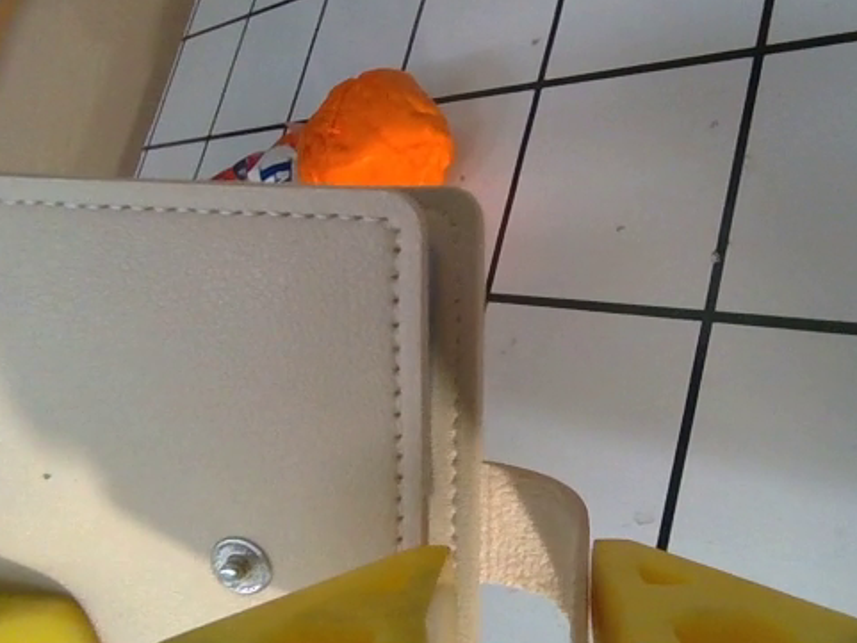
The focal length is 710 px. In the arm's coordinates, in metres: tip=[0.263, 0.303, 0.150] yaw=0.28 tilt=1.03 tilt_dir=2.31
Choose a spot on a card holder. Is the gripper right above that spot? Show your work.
Card holder: pixel (184, 385)
Going straight down, the gripper lands at: (563, 583)
Gap right in the image ≈ -0.026 m
Gap up in the image ≈ 0.023 m
Image right, in the arm's axes = (cos(yaw), sin(yaw)) = (cos(0.28), sin(0.28)) = (0.961, 0.276)
Image up, in the arm's axes = (-sin(yaw), cos(yaw)) = (-0.276, 0.961)
Move = gap right * image right + gap up * image up = -0.026 * (0.961, 0.276) + 0.023 * (-0.276, 0.961) = (-0.031, 0.015) m
Goal = tip + move = (0.263, 0.303) + (-0.031, 0.015) = (0.232, 0.318) m
Length of the move = sqrt((-0.031)^2 + 0.015^2) = 0.034 m
Lined up (within 0.02 m)? 0.034 >= 0.02, so no
